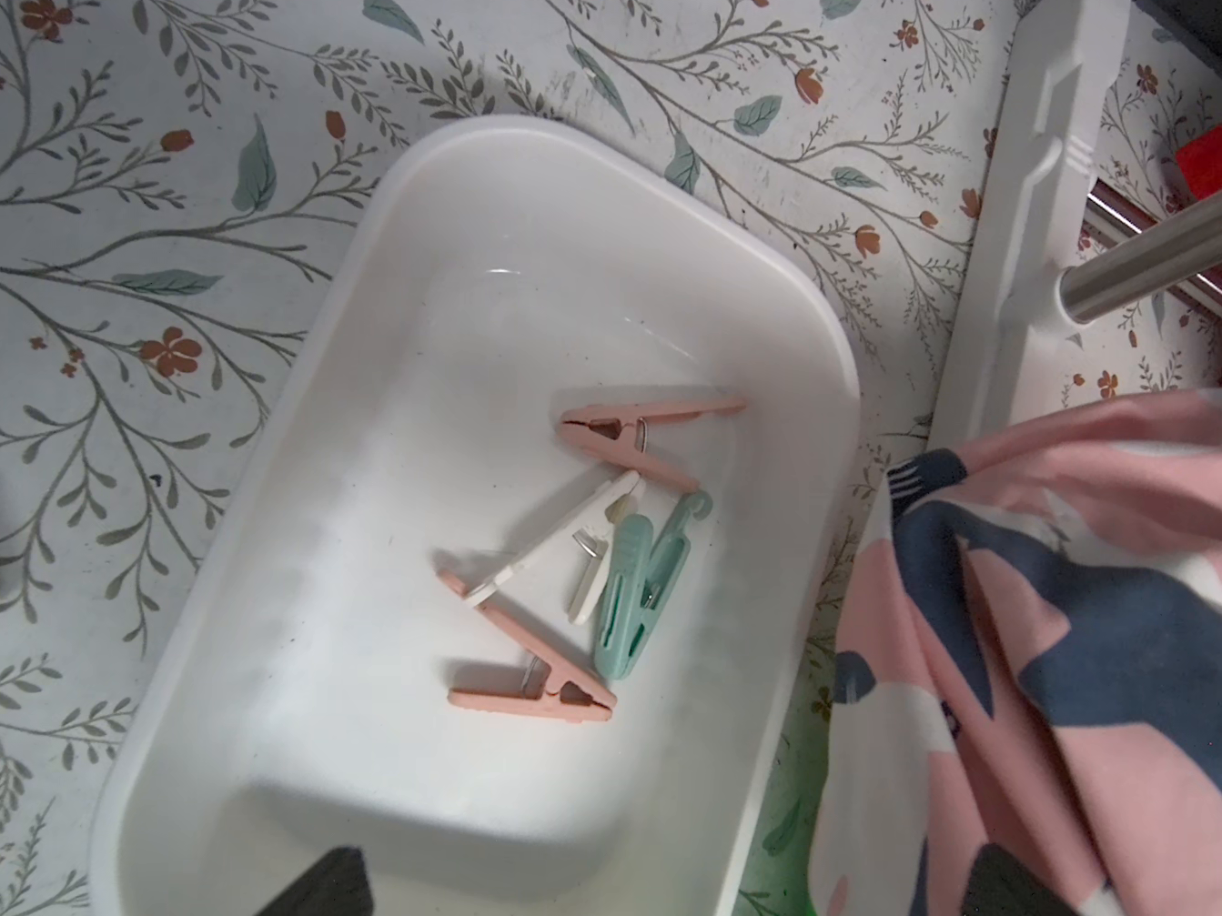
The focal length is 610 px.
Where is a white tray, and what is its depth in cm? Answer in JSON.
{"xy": [539, 284], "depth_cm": 23.5}
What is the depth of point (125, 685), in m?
0.190
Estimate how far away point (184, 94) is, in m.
0.207
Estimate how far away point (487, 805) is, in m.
0.220
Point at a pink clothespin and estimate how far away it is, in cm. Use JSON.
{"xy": [605, 427], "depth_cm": 24.0}
